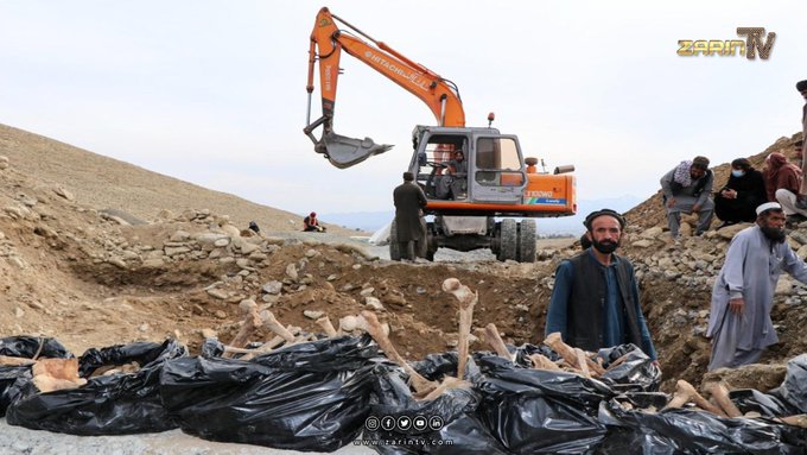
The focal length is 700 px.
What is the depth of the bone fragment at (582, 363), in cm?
305.7
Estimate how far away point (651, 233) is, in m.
9.64
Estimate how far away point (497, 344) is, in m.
3.11
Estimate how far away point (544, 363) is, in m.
3.02
